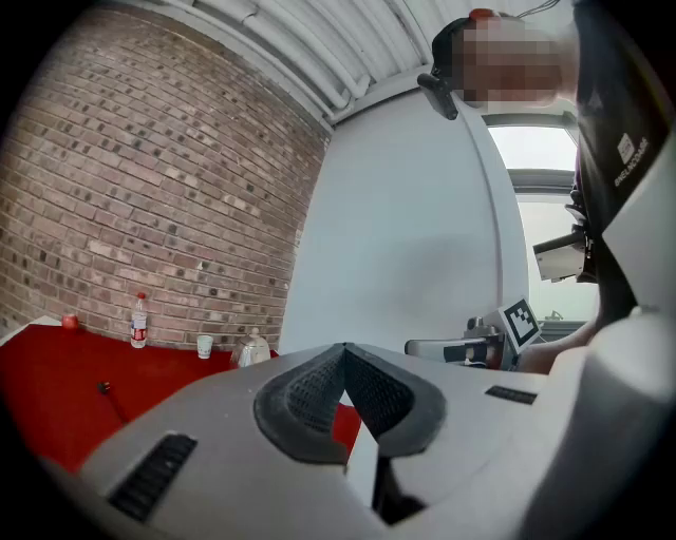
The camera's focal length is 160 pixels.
Report the depth value at the small cup seen at 205,345.
51.5 cm
Give the depth of the surface at 430,372 relative to the camera.
6.6 cm
Between the surface at 408,313 and the surface at 330,359, which is further from where the shot was taken?
The surface at 408,313
The surface at 288,384: less than 10 cm from camera? Return a boolean.
True
Camera-wise, the surface at 397,153 or the surface at 209,220, which is closer?
The surface at 209,220
Depth reading at the surface at 432,179?
63.3 cm
How far does the surface at 430,372 sit from the small cup seen at 205,345?
79.6 cm
